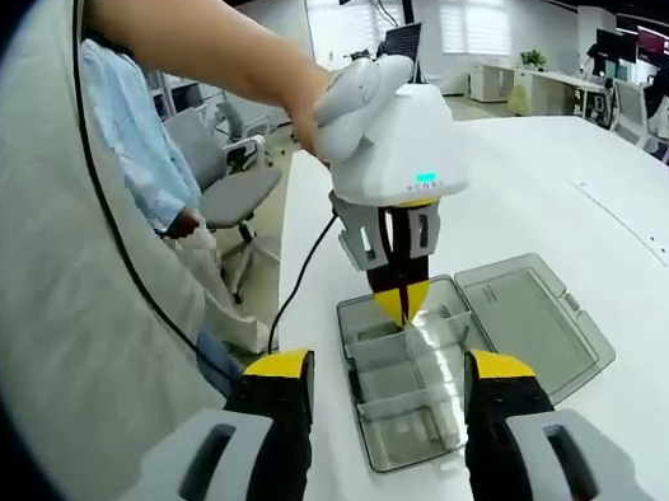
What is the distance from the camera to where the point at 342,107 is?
98 millimetres

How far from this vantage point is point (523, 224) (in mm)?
333

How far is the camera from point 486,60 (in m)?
3.335

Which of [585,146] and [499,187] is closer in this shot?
[499,187]

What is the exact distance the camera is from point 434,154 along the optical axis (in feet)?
0.364

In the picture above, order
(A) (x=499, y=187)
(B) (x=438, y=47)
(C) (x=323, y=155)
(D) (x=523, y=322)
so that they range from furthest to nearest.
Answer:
(B) (x=438, y=47) > (A) (x=499, y=187) > (D) (x=523, y=322) > (C) (x=323, y=155)

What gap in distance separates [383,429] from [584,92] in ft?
14.300

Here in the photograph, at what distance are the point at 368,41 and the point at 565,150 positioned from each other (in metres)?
4.149

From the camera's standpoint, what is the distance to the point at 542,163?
45.3cm

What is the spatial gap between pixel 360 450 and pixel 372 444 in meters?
0.012

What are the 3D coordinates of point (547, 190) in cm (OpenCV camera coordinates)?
(39.7, -11.1, 37.9)

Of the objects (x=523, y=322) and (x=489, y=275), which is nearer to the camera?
(x=523, y=322)

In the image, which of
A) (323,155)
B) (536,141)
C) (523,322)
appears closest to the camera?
(323,155)

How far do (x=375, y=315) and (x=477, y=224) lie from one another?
220mm

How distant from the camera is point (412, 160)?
0.366 feet

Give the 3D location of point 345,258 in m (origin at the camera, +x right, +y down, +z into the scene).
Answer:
(0.015, 0.012, 0.373)

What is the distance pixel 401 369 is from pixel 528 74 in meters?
4.202

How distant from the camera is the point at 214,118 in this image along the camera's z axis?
8.514 ft

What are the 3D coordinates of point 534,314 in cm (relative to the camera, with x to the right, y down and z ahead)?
(20.5, 7.3, 21.8)

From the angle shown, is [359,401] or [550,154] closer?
[359,401]

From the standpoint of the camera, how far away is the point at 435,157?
11.1 centimetres

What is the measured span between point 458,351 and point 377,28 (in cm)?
465.3

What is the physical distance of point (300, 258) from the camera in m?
0.395
